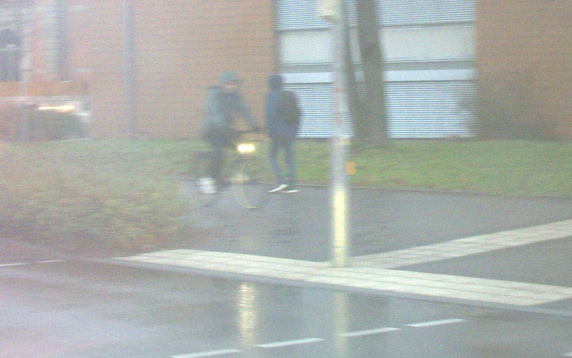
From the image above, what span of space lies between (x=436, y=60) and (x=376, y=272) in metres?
24.8

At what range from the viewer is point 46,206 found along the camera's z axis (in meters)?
18.1

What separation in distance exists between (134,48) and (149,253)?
27.8 m

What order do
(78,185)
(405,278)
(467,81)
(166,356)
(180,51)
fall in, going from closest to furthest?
(166,356), (405,278), (78,185), (467,81), (180,51)

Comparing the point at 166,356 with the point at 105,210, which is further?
the point at 105,210

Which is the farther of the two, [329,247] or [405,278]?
[329,247]

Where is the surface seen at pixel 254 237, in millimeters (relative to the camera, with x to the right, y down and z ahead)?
(-350, 650, 18110)

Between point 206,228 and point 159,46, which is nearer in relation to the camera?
point 206,228

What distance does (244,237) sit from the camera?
59.5 feet

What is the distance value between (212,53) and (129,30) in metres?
2.99

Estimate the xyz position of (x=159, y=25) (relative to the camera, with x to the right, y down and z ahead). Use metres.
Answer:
(-3.45, -4.16, 43.89)

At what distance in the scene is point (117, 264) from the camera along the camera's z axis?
17.2 metres

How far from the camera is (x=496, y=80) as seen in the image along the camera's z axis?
124ft

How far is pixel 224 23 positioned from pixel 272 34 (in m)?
1.69

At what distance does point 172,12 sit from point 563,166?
20763 mm

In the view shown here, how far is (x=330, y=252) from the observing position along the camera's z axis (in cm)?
1647

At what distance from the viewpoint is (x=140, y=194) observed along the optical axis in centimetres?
1790

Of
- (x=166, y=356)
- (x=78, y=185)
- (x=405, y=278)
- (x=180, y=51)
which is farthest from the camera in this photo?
(x=180, y=51)

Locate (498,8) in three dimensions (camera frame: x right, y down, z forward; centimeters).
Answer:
(503, -400, 3801)

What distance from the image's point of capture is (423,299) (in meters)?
13.2

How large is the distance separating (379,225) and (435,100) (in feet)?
69.0

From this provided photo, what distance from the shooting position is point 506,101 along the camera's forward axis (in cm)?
3760

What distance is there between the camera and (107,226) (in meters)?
17.3
